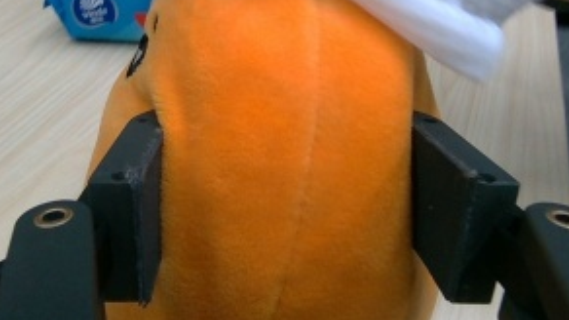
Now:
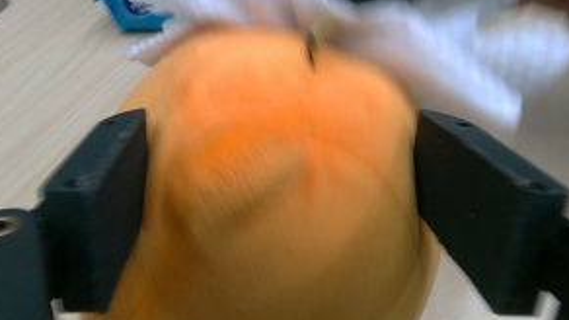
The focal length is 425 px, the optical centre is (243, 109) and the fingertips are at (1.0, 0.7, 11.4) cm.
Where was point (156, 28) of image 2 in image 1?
[108, 39]
